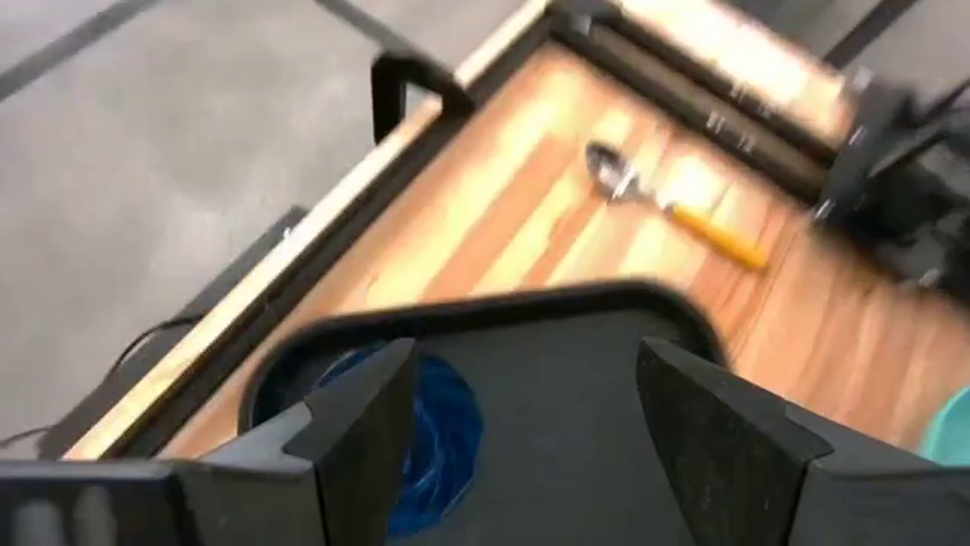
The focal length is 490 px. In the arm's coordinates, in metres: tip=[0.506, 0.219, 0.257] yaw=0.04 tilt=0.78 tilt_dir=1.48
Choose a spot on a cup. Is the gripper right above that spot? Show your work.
Cup: at (437, 445)
Spot straight below the gripper: (459, 451)
Error right in the image: about -0.014 m
Error up in the image: about 0.003 m
Image right, in the arm's axes = (cos(yaw), sin(yaw)) = (cos(0.04), sin(0.04)) = (0.999, 0.040)
Image up, in the arm's axes = (-sin(yaw), cos(yaw)) = (-0.040, 0.999)
Move = error right * image right + error up * image up = -0.014 * (0.999, 0.040) + 0.003 * (-0.040, 0.999) = (-0.014, 0.002) m
Target = tip + move = (0.506, 0.219) + (-0.014, 0.002) = (0.492, 0.221) m
Length of the move = sqrt((-0.014)^2 + 0.002^2) = 0.014 m
Lined up (within 0.02 m)? 0.014 < 0.02, so yes
